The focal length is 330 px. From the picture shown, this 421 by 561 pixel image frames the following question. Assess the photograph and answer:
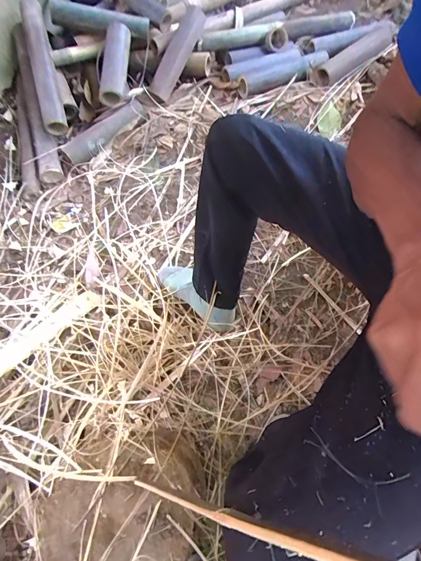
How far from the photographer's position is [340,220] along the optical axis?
1.572 feet

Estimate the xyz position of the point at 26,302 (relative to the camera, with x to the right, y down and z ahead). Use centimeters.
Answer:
(-48.8, 5.8, 88.6)

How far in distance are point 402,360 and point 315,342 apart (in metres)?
0.68

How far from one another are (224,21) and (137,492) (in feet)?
5.30

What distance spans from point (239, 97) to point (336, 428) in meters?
1.23

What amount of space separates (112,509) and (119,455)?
79 millimetres

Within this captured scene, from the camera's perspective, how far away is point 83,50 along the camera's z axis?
1.18 metres

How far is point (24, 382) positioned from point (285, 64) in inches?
53.60

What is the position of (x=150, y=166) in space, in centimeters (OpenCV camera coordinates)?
(-20.0, -38.2, 111.3)

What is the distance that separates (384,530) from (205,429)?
500 millimetres

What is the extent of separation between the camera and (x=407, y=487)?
301mm

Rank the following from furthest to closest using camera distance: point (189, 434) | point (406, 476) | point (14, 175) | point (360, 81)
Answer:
point (360, 81) → point (14, 175) → point (189, 434) → point (406, 476)

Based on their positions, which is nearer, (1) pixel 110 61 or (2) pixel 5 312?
(2) pixel 5 312

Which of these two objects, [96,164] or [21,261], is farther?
[96,164]

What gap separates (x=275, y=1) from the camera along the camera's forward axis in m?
1.49

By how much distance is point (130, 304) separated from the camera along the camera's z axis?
34.51 inches

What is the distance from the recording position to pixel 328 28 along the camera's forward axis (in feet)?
4.48

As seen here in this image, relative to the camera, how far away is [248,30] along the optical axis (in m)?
1.34

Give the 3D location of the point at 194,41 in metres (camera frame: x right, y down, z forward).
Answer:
(-0.059, -0.885, 1.236)

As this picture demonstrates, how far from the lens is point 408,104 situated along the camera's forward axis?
0.996 ft

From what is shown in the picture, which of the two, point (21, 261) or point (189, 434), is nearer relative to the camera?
point (189, 434)

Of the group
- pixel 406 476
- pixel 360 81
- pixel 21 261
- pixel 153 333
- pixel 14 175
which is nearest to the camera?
pixel 406 476

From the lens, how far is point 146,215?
3.370ft
